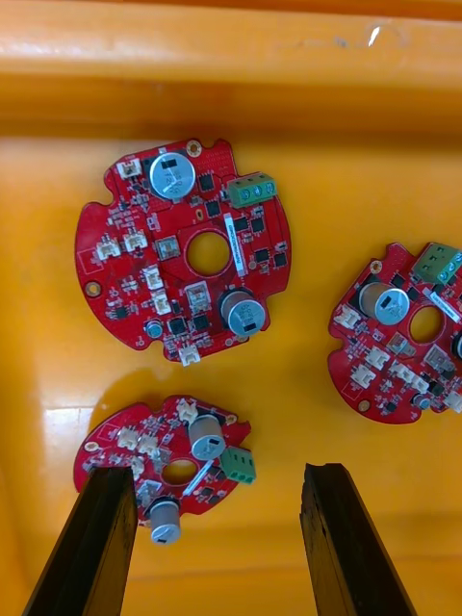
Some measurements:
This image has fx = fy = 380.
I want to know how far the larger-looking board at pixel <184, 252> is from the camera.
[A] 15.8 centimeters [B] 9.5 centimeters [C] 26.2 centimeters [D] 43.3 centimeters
A
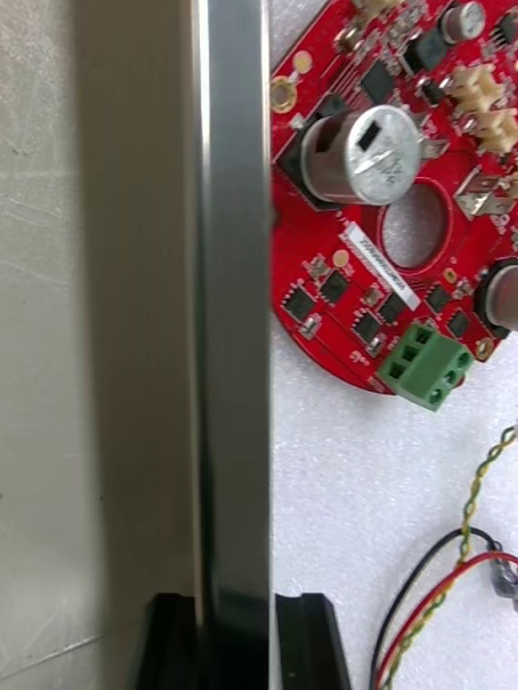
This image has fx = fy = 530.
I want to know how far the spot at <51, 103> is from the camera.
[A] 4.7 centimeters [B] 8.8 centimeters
B
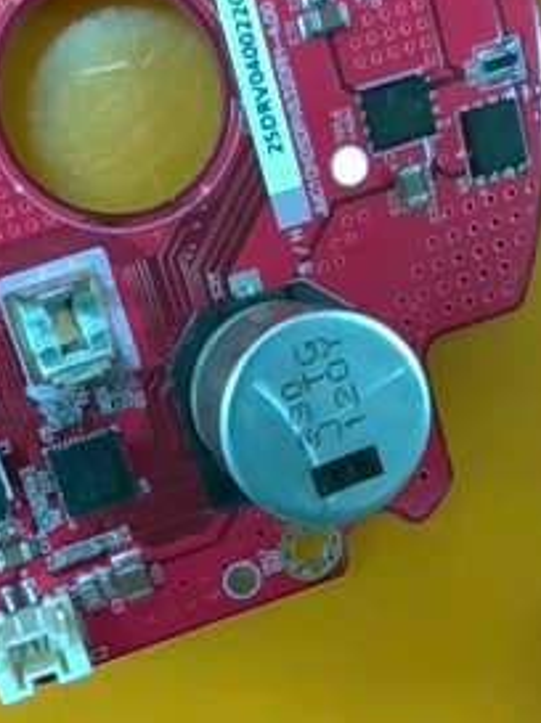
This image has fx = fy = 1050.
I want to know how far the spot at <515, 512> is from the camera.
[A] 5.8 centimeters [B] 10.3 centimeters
B
